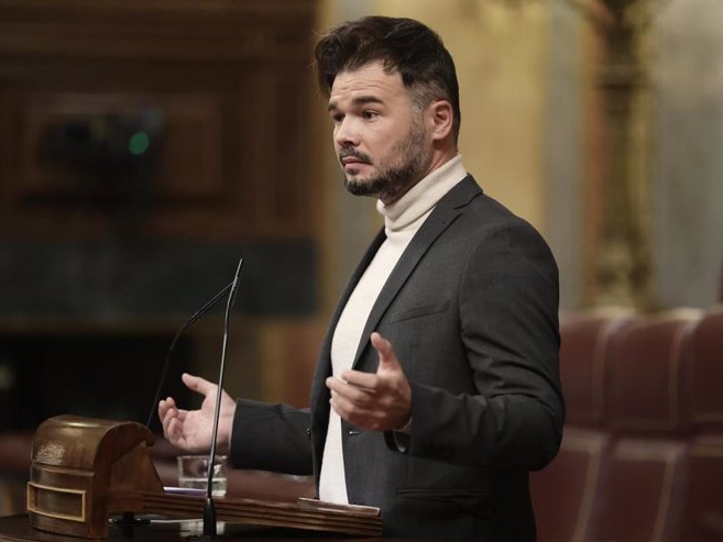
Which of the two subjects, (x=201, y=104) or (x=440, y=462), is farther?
(x=201, y=104)

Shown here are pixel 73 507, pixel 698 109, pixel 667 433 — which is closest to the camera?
pixel 73 507

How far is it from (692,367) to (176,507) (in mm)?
3138

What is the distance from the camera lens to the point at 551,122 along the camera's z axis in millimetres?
10671

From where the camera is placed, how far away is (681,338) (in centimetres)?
655

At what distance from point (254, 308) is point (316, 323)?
1.07 ft

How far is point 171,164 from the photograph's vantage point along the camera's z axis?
10.8 m

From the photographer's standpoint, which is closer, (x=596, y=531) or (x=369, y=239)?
(x=596, y=531)

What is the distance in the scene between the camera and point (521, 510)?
3666mm

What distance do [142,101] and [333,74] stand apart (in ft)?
22.1

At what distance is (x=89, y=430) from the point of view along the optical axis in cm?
340

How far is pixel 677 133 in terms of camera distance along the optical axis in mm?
10170

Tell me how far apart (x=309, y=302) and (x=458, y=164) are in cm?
694

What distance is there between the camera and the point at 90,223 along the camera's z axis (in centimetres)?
1075

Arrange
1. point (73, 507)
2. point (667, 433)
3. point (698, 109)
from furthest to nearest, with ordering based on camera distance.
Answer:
point (698, 109) > point (667, 433) > point (73, 507)

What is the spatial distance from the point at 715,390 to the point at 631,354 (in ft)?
2.01

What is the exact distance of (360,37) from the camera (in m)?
3.93

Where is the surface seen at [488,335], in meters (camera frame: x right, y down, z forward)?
(0.15, 0.08, 3.50)

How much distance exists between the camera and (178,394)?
10.7 metres

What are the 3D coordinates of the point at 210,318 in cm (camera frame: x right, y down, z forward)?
(-55, 17, 1074)

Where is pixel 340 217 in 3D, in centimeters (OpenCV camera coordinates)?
(-8, -20, 1091)

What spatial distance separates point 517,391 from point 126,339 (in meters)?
7.69

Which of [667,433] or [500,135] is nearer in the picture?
[667,433]
